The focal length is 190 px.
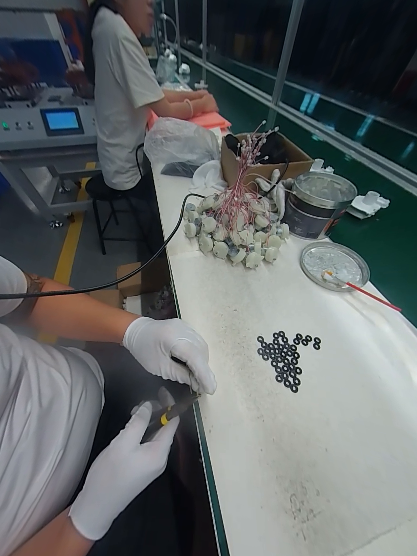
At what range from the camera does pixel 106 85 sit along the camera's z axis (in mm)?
752

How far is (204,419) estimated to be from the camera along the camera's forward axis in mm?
246

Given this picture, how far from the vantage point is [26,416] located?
0.789 feet

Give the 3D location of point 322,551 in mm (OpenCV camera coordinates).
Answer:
(110, 264, 185)

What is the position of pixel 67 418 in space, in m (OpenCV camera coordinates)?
(-0.202, 0.201, 0.274)

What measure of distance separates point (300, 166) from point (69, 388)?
65.2 cm

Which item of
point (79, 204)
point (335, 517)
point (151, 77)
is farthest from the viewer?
point (79, 204)

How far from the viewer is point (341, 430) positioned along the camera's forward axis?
244 millimetres

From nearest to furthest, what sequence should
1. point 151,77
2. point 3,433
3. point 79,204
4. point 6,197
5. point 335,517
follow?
point 335,517
point 3,433
point 151,77
point 79,204
point 6,197

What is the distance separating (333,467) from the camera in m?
0.223

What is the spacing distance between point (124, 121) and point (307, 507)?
47.46 inches

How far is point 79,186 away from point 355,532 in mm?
2351

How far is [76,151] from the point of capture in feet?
3.739

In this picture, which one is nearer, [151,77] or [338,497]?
[338,497]

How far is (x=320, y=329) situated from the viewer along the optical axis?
0.323 metres

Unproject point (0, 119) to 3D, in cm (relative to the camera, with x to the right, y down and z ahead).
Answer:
(-108.1, -82.2, 99.4)

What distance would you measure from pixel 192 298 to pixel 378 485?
32.4 cm

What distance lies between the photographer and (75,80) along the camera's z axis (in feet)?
3.581

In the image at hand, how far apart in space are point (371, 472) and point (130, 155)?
1.199 metres

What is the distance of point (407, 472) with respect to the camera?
21.9cm

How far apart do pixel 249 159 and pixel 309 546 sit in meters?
0.487

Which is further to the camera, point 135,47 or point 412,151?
point 412,151

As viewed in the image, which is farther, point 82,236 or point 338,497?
point 82,236
